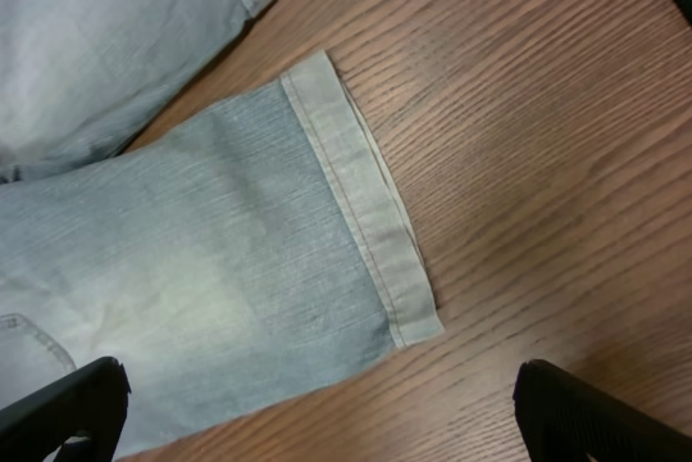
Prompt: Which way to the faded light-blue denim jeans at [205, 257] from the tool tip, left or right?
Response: Left

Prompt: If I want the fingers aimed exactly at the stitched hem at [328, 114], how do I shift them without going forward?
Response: 0.4 cm right / 2.5 cm up

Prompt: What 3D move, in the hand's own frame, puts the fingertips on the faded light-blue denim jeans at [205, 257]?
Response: 9.0 cm left / 8.2 cm down / 21.1 cm forward

